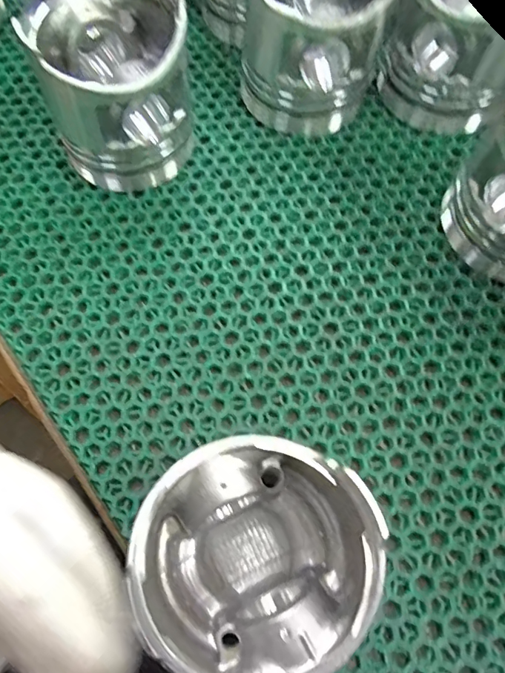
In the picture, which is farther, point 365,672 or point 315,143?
point 315,143

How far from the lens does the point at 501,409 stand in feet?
0.88

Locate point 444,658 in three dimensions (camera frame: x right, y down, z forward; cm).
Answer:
(9.2, 15.6, 21.6)

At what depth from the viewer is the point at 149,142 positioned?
11.53 inches

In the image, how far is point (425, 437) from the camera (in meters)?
0.26

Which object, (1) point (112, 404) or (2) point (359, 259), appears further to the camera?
(2) point (359, 259)

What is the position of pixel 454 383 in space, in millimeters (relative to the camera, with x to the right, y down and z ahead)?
(114, 28, 271)

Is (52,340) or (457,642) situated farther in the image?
(52,340)

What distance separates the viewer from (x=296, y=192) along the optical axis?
324 millimetres

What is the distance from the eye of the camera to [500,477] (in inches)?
9.90

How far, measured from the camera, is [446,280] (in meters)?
0.30

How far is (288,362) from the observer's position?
273mm

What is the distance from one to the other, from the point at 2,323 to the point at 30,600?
9.08 inches

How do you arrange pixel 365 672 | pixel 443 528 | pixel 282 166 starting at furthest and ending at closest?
pixel 282 166 > pixel 443 528 > pixel 365 672

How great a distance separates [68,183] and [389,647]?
0.34 metres

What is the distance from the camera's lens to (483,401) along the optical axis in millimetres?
269

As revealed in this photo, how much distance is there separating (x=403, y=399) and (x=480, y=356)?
0.06 metres

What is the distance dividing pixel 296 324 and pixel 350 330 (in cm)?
3.2

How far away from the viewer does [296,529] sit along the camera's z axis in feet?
0.70

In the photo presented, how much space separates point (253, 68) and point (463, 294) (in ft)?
0.68

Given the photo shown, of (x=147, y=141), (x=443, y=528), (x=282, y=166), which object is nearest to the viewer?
(x=443, y=528)

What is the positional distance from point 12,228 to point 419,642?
340 millimetres

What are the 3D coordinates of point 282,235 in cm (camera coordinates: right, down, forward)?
(1.9, -6.5, 30.9)
